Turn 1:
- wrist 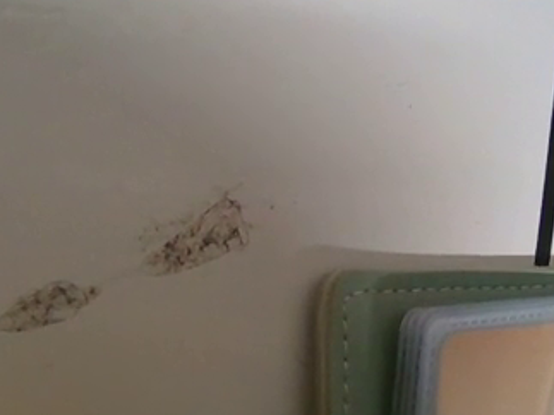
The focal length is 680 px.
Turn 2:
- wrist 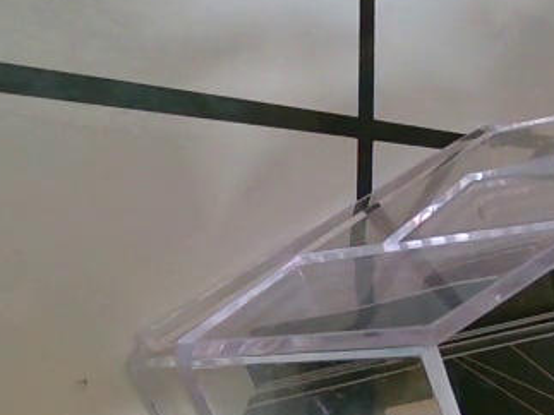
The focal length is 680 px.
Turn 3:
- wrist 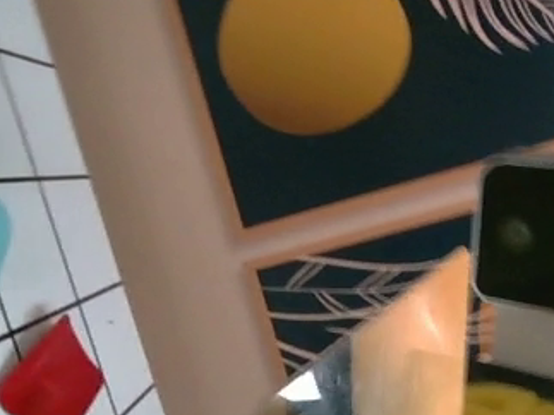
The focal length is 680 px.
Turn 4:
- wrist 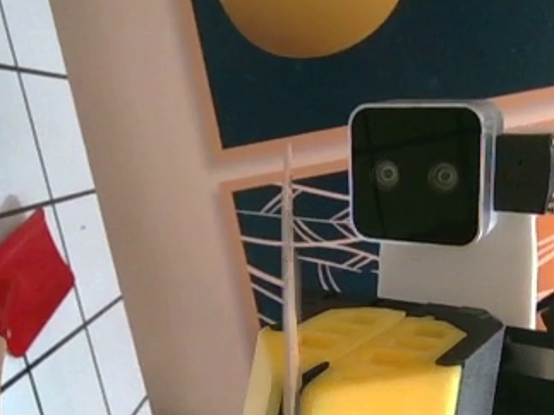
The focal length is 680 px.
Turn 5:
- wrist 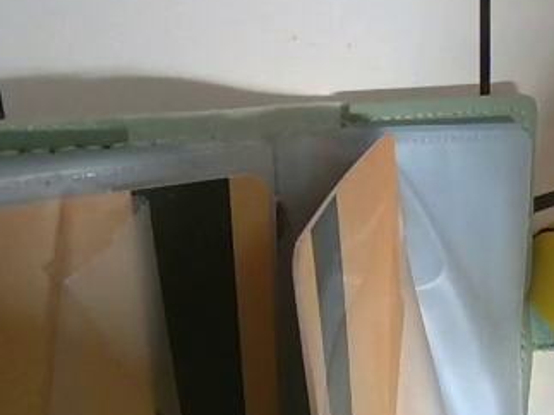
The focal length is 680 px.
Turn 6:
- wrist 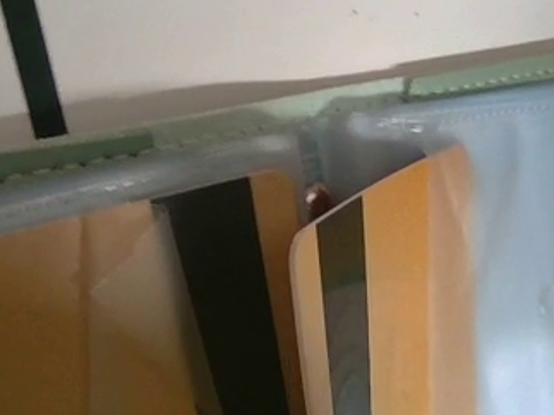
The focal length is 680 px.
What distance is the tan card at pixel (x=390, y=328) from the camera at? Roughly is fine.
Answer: 102 mm
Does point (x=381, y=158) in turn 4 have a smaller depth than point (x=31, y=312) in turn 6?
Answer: no
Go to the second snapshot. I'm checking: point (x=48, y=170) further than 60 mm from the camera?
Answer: yes
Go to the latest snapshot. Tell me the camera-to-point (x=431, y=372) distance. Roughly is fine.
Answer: 109 mm
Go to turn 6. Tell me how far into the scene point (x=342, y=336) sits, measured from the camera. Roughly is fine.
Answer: 95 mm
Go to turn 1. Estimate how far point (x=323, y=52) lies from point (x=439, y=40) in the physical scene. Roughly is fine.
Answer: 21 mm
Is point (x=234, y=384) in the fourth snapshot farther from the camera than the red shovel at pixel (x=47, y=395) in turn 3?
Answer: yes
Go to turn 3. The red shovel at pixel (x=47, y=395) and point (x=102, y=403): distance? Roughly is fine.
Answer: 97 mm
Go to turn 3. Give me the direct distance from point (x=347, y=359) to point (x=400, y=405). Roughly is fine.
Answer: 18 mm
